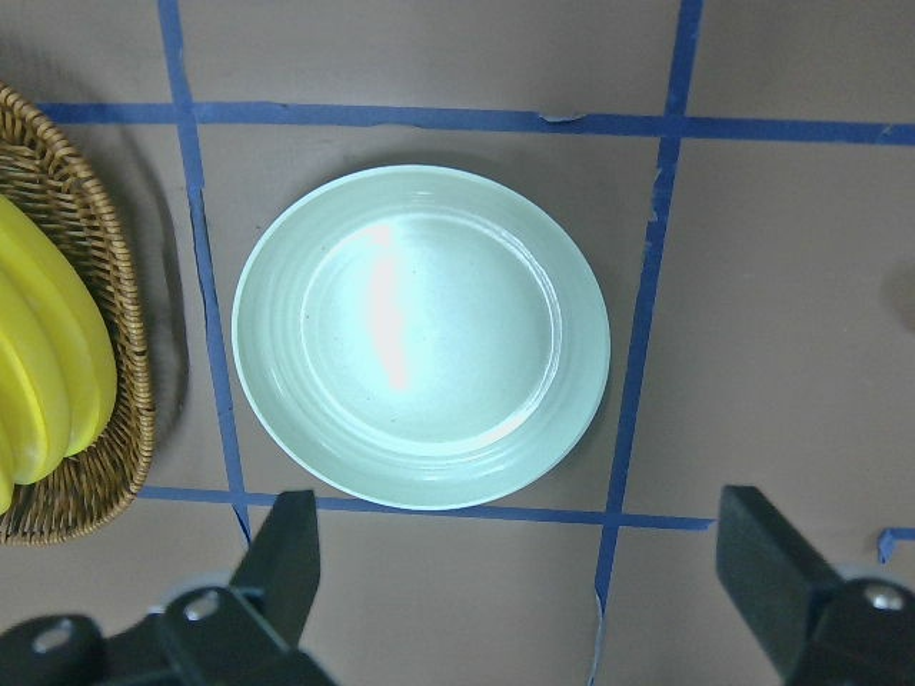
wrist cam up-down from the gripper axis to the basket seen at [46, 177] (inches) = 3 up
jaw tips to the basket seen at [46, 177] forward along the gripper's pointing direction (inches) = 8
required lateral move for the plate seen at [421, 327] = left
